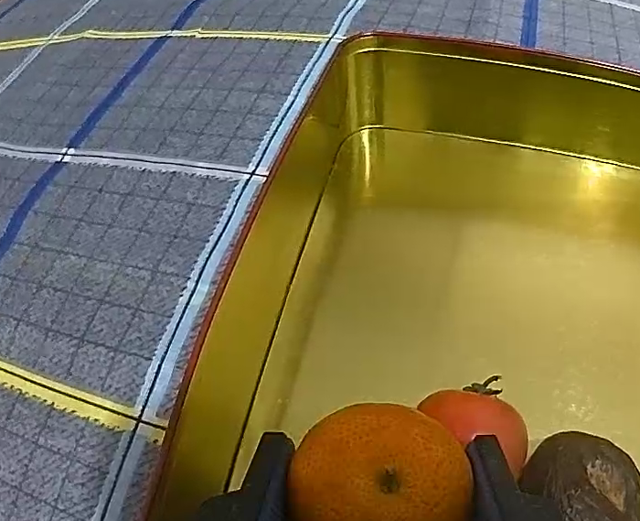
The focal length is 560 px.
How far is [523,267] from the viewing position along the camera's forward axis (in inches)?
7.27

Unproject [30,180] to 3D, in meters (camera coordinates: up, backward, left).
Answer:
(0.040, -0.244, 0.140)

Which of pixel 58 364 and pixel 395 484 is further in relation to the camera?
pixel 58 364

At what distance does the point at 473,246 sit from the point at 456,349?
4.1 cm

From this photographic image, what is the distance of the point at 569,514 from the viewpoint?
0.347 feet

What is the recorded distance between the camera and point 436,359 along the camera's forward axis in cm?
16.8

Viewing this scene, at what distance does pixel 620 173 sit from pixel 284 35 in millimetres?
190

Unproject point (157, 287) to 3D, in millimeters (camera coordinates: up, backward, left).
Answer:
(-9, -197, 59)

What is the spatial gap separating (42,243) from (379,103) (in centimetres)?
15.1

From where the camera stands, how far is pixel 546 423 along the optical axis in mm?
151

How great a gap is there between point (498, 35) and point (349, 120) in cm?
12.7

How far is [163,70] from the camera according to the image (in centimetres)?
28.6

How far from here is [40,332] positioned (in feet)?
0.624

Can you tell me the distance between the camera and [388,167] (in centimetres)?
21.9

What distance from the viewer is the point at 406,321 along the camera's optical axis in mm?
177

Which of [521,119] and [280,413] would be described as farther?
[521,119]

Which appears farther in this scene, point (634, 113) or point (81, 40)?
point (81, 40)

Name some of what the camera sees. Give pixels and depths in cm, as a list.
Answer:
- red tomato (489, 416): 12.4 cm
- dark brown fruit (590, 493): 10.9 cm
- orange mandarin (379, 489): 9.1 cm
